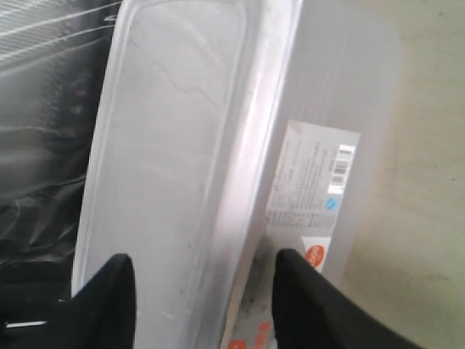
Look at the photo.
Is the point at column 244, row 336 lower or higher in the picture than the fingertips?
Lower.
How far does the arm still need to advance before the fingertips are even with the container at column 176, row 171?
0.037m.
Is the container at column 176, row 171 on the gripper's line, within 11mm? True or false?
False.
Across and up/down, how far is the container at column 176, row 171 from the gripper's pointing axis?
Left: 0.009m, up: 0.022m.
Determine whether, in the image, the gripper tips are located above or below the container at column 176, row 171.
Below.
